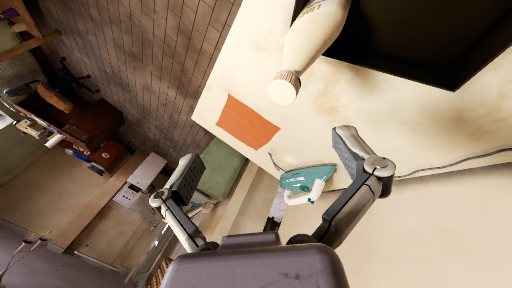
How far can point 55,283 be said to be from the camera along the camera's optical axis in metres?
2.533

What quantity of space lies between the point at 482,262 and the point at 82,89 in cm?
466.5

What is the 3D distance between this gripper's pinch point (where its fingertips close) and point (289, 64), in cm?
14.1

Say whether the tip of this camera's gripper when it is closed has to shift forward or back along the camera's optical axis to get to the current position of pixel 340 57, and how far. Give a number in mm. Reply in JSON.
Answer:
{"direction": "forward", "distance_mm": 212}

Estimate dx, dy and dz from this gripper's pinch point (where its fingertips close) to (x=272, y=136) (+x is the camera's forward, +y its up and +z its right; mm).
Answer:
(580, 32, 59)

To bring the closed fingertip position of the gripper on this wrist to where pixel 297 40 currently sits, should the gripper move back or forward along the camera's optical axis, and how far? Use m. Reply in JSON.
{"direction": "forward", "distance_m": 0.112}

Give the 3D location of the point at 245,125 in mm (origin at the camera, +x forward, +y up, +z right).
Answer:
(723, 73, -41)

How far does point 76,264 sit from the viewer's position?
347.0cm

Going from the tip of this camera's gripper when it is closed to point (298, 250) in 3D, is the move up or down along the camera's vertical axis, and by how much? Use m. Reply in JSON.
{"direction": "down", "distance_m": 0.027}

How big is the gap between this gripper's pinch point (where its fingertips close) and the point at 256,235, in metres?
0.073

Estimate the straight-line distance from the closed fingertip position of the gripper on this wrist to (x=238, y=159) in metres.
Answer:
2.290

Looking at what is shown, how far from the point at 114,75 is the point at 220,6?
2.037 m

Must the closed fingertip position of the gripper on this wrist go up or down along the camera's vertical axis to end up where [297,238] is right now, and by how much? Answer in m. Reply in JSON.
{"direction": "down", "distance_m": 0.029}

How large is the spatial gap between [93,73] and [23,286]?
9.031 ft

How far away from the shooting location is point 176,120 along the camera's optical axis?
272.7cm

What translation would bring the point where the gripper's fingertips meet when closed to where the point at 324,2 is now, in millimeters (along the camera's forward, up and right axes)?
(131, 205, 92)

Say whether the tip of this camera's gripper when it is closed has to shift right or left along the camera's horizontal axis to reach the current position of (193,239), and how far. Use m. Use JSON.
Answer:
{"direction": "left", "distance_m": 0.031}

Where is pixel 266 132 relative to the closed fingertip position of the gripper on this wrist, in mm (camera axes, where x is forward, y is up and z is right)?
(576, 48, 35)

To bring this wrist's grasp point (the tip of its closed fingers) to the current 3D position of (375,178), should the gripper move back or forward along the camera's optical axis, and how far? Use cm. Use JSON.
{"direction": "back", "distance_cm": 5.3}

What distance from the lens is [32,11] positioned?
208.9cm
